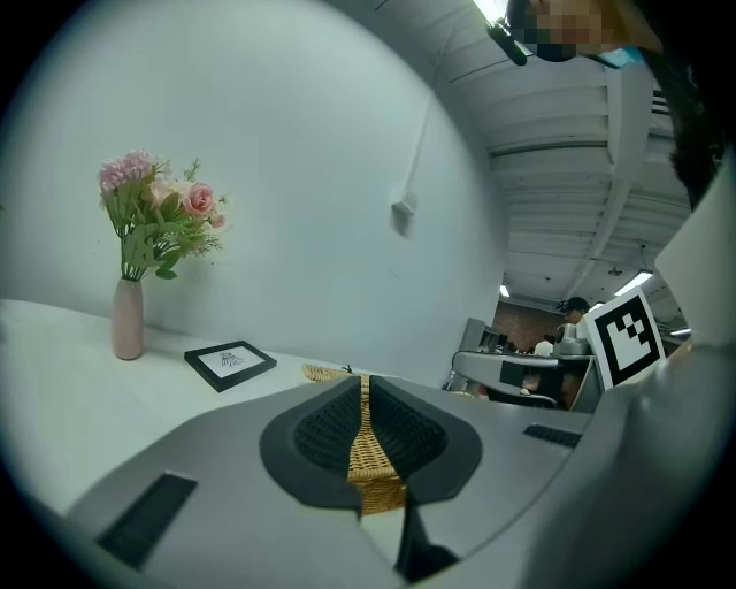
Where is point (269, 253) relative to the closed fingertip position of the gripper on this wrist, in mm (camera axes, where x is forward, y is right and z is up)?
(281, -250, 151)

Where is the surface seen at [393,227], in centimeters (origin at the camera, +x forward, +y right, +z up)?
(62.6, 9.7, 24.9)

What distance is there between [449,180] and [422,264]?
1.801 ft

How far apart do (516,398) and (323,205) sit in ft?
1.798

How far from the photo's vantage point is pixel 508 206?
1.943 meters

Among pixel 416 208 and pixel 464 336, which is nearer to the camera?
pixel 416 208

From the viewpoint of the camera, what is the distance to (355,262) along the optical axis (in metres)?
0.551

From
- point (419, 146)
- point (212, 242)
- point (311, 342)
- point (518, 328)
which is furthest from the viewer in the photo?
point (518, 328)

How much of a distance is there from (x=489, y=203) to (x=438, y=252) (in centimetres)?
109.7

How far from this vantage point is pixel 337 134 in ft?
1.385

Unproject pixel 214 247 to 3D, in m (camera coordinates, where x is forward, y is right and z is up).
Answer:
(0.310, -0.345, 0.102)

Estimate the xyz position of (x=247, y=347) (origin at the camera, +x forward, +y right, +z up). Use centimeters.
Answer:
(36.0, -28.9, -13.2)

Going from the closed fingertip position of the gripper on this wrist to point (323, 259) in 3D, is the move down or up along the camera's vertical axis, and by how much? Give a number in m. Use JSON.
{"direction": "up", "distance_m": 0.150}

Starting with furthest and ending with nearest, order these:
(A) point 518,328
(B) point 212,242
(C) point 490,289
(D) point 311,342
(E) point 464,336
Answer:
(A) point 518,328 → (C) point 490,289 → (E) point 464,336 → (D) point 311,342 → (B) point 212,242

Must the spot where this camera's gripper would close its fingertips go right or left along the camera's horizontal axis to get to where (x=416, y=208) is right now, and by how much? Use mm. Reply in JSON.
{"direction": "right", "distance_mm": 202}

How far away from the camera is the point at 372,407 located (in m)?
0.100

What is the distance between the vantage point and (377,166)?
1.753ft

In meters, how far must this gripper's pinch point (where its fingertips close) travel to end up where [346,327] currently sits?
0.469

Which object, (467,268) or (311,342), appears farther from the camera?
(467,268)

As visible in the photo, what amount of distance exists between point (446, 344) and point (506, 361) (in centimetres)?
110.2

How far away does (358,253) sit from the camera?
1.804 feet

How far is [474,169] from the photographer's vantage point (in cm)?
105.5

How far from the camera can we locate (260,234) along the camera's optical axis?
36.8 cm

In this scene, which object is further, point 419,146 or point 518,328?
point 518,328

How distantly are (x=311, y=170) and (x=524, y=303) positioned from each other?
6177 millimetres

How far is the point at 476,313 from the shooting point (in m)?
1.429

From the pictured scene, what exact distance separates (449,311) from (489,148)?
174.3cm
